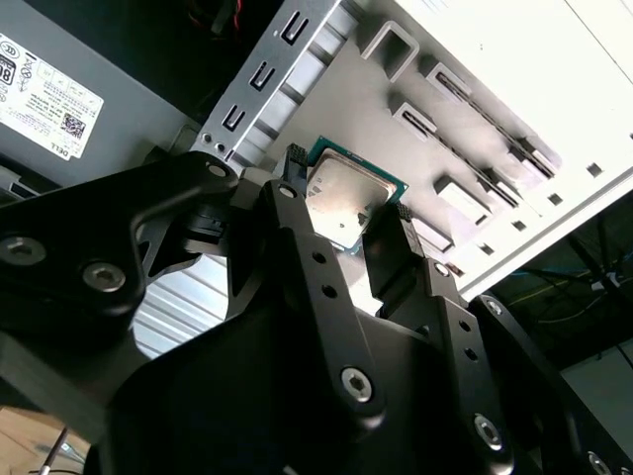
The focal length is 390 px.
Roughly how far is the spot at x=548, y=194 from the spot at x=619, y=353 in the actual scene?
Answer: 1.136 m
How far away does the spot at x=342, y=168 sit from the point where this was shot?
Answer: 0.154 m
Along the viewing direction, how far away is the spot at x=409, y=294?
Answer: 0.121 m
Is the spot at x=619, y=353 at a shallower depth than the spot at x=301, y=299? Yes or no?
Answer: no
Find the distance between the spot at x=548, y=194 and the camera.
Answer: 0.374 m
